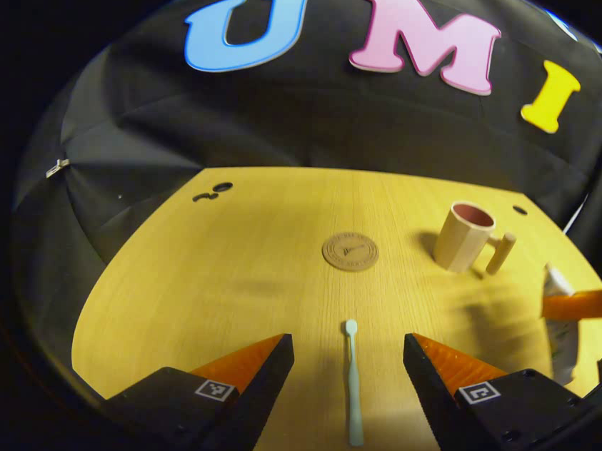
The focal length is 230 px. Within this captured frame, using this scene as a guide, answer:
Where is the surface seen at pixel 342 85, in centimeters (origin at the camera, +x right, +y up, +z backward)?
(7.1, 36.2, -42.1)

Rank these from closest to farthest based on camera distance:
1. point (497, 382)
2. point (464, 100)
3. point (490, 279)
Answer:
1. point (497, 382)
2. point (490, 279)
3. point (464, 100)

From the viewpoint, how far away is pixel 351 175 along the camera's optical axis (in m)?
0.604

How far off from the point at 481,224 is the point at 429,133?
331 millimetres

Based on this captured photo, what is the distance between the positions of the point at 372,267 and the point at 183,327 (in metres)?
0.305

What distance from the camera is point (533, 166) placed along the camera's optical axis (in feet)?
1.390

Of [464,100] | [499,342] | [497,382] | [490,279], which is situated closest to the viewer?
[497,382]

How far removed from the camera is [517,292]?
0.244 metres

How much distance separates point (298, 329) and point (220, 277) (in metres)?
0.154

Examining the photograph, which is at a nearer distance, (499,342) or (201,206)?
(499,342)

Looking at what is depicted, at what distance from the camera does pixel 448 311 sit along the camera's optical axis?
249 mm

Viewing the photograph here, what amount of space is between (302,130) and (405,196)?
0.319m

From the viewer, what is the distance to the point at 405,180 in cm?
57.7

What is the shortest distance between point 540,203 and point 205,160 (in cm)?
117.2

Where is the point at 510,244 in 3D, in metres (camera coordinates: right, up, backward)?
(0.307, -0.028, -0.231)

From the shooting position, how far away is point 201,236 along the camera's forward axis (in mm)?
420

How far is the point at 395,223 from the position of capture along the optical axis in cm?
42.8

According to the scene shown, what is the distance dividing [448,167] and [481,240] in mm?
378

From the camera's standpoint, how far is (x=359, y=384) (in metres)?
0.189

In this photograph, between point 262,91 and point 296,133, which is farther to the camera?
point 296,133

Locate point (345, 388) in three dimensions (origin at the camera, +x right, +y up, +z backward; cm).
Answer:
(3.7, -20.3, -18.7)

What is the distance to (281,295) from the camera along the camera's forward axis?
0.306 m
